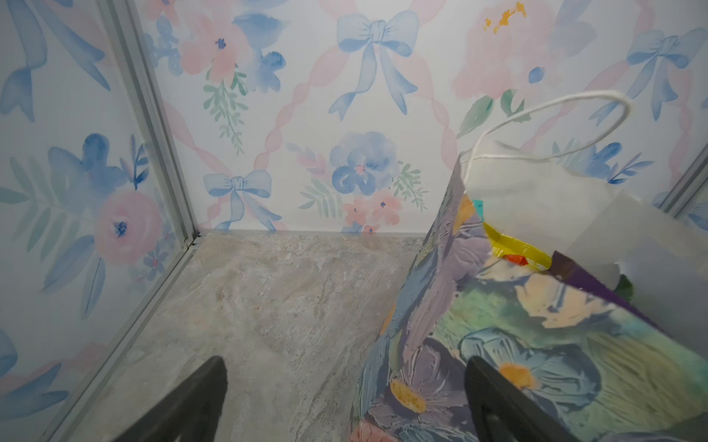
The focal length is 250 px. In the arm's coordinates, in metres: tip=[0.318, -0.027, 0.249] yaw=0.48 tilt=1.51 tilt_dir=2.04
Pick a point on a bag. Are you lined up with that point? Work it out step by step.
Bag: at (537, 344)
Going straight down, the gripper lands: below the picture
Offset right in the picture ≈ 0.092 m
Offset up in the picture ≈ 0.018 m
Picture right, in the arm's axes = (cos(yaw), sin(yaw)) = (cos(0.48), sin(0.48)) = (0.887, 0.462)
Picture up, in the arm's axes = (-sin(yaw), cos(yaw)) = (-0.462, 0.887)
Move = offset right · picture right + offset up · picture up = 0.092 · (0.887, 0.462) + 0.018 · (-0.462, 0.887) = (0.073, 0.058) m
New position = tip + move = (0.318, -0.027) + (0.073, 0.058) = (0.391, 0.031) m
Length of the move = √(0.073² + 0.058²) = 0.093 m
Lined up (within 0.02 m)? 0.093 ≥ 0.02, so no
